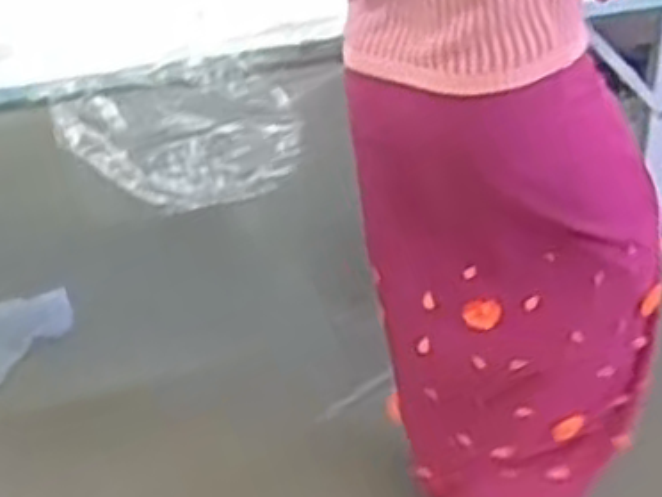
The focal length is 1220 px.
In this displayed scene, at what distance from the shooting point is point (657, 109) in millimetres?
2001

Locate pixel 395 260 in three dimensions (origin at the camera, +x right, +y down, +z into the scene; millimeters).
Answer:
(89, 17, 1666)

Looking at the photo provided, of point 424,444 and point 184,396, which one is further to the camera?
point 184,396

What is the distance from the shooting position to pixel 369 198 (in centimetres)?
162.3

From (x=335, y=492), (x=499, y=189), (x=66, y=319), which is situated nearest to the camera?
(x=499, y=189)

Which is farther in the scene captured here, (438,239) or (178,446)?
(178,446)

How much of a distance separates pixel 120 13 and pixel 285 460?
2.628ft

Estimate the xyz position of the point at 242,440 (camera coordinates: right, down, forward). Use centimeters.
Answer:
(-15.0, 32.7, 208.5)

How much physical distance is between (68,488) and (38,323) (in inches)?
11.84

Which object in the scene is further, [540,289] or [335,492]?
[335,492]

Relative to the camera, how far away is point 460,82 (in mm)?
1465

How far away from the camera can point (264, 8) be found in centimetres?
166.6

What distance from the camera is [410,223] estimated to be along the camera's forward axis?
162.3cm

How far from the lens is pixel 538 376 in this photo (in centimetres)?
169.6

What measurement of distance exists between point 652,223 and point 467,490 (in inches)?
18.68

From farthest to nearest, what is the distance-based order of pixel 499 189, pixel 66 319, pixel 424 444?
pixel 66 319, pixel 424 444, pixel 499 189

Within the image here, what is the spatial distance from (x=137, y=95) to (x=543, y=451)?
0.753 m

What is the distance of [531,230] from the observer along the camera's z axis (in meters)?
1.596

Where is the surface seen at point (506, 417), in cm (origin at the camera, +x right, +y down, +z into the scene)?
(24.8, 23.8, 172.4)

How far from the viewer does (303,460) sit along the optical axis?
79.97 inches

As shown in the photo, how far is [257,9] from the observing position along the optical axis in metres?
1.671

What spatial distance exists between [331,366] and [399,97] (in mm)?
643

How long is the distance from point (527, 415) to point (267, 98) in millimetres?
576
